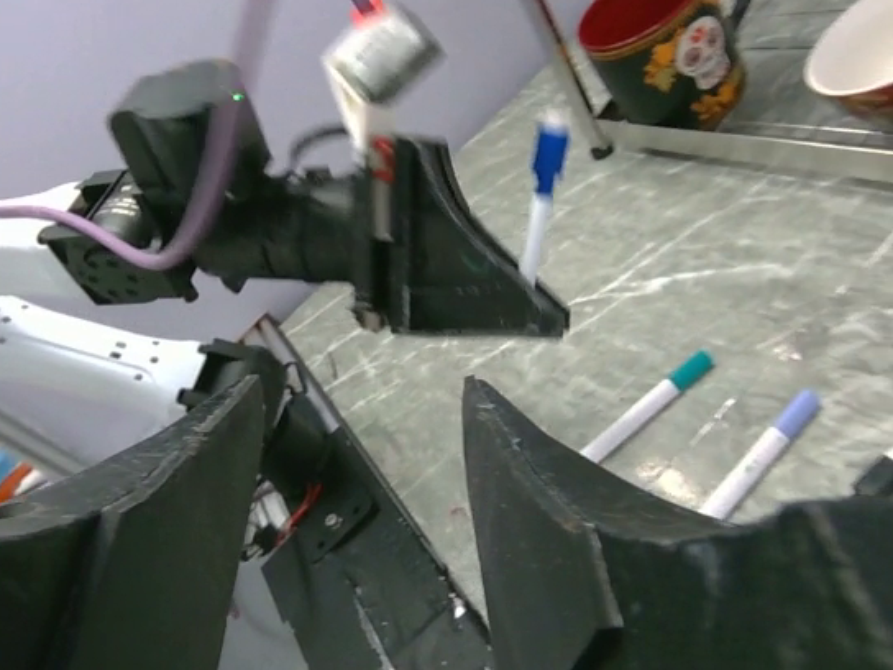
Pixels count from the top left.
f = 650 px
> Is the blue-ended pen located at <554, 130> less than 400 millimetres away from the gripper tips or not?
Yes.
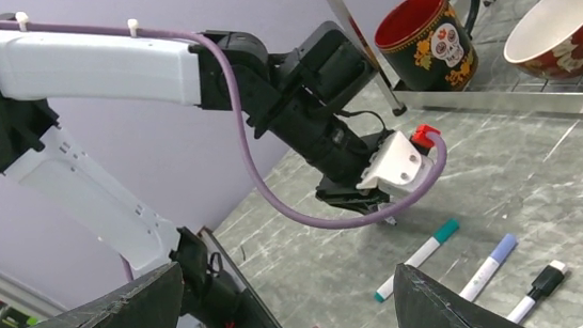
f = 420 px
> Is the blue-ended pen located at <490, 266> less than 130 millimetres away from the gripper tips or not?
No.
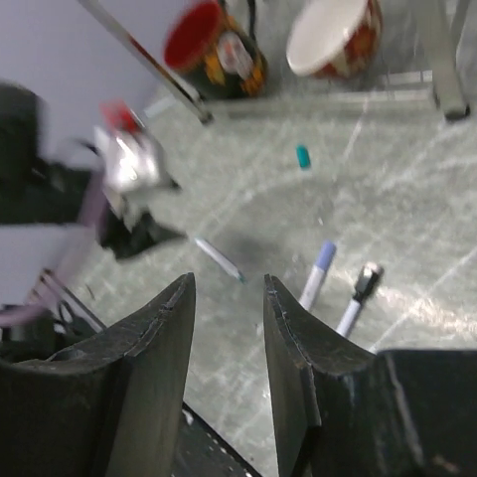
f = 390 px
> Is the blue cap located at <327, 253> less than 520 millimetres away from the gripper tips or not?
Yes.
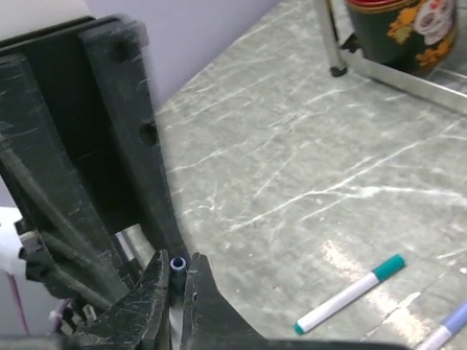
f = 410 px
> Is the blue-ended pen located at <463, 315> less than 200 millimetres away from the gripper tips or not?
No.
